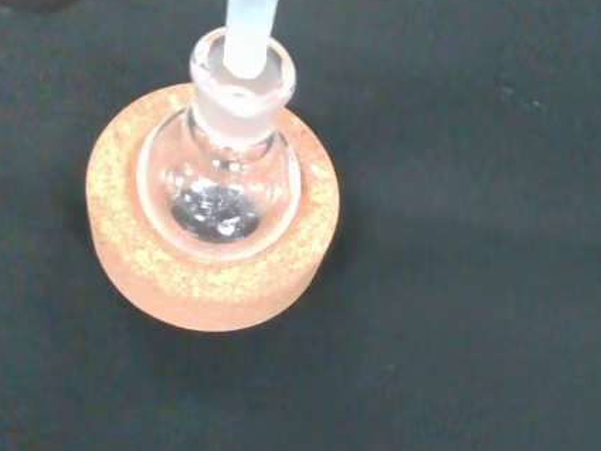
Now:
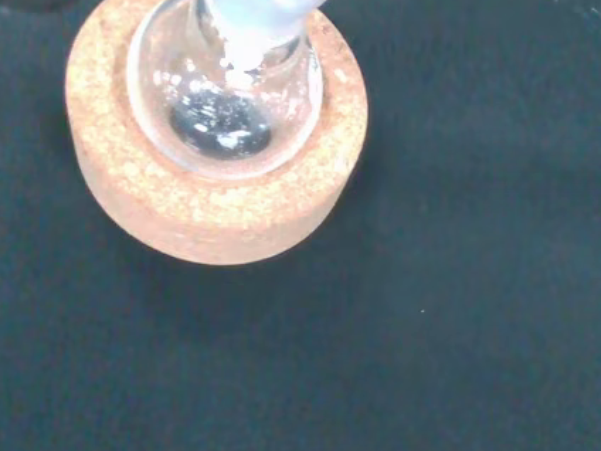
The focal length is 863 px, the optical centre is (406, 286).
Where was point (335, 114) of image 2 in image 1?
[311, 203]
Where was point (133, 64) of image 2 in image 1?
[143, 168]
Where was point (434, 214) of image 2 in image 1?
[400, 283]
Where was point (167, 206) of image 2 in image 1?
[171, 285]
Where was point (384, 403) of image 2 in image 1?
[358, 448]
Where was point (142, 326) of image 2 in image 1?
[149, 387]
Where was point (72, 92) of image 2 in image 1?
[92, 193]
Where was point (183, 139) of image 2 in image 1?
[184, 228]
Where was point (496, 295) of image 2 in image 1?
[455, 352]
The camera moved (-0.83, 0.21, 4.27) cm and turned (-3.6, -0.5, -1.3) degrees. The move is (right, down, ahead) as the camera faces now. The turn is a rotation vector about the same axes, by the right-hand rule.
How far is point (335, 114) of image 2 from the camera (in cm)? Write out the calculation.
In image 1: (311, 203)
Lens distortion: small
Without the rotation = (311, 203) rotated by (3.6, 0.5, 1.3) degrees = (320, 146)
Shift in y = 146 - 114 = 32 px
Pixels from centre = 146 - 286 = -140 px
Depth = (focal length * move down - pixels from centre * move ahead) / shift = (863 * 0.21 - (-140) * 4.27) / 32 = (181.23 - (-597.8)) / 32 = 779.03 / 32 = 24.3 cm
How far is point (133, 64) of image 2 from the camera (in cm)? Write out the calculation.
In image 1: (143, 168)
Lens distortion: small
Without the rotation = (143, 168) rotated by (3.6, 0.5, 1.3) degrees = (152, 107)
Shift in y = 107 - 64 = 43 px
Pixels from centre = 107 - 286 = -179 px
Depth = (focal length * move down - pixels from centre * move ahead) / shift = (863 * 0.21 - (-179) * 4.27) / 43 = (181.23 - (-764.33)) / 43 = 945.56 / 43 = 22.0 cm
